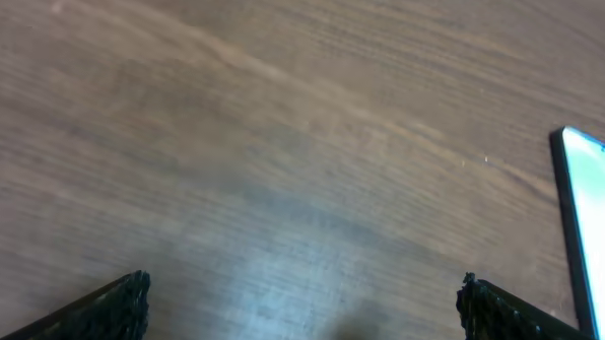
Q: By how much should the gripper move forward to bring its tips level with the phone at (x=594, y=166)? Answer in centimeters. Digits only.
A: 12.3
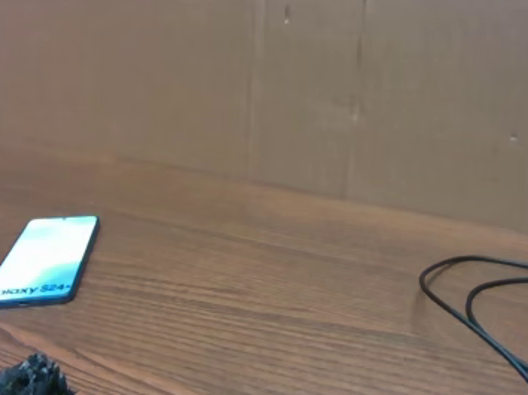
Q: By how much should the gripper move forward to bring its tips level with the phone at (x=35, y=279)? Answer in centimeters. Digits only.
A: 29.5
